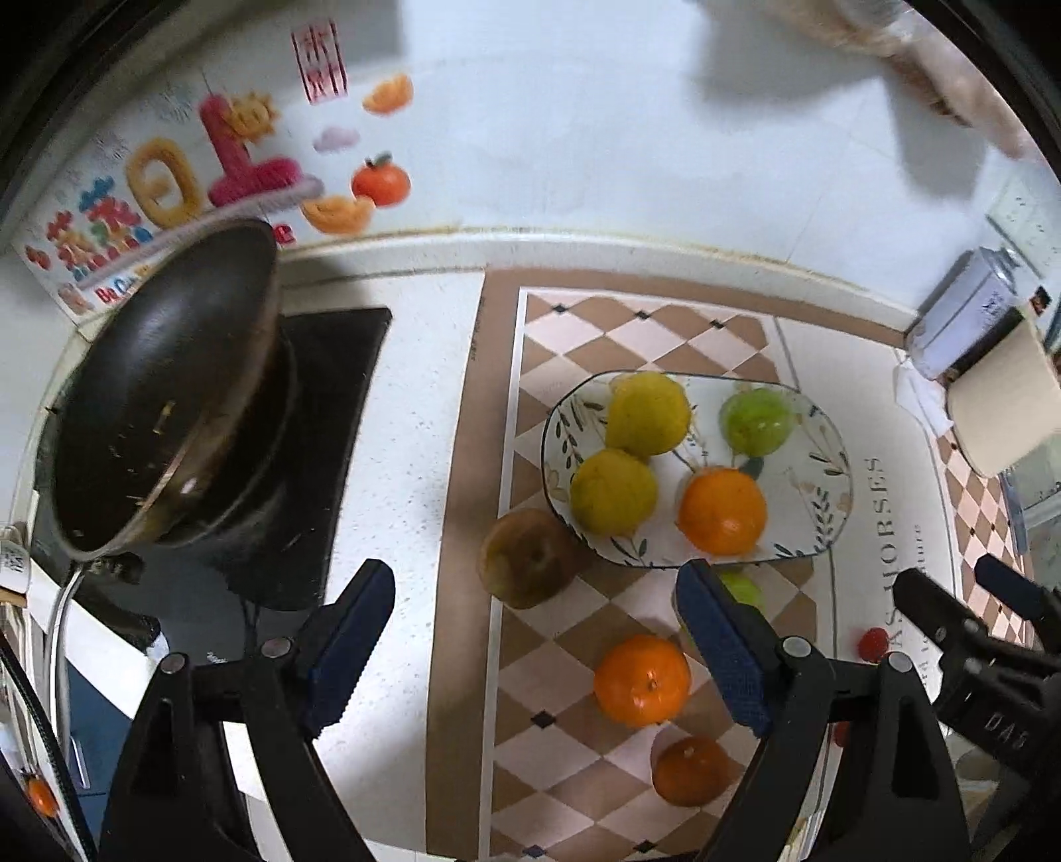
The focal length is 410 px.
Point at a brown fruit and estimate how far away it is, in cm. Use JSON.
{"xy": [528, 559], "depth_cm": 23.2}
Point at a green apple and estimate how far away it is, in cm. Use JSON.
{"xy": [756, 422], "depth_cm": 27.2}
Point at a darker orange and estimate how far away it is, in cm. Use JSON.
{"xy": [693, 771], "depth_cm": 17.8}
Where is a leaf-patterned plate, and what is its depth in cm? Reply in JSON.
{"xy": [833, 491], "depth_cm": 28.2}
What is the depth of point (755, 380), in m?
0.348
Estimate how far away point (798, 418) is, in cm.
31.2
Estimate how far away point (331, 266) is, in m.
0.391
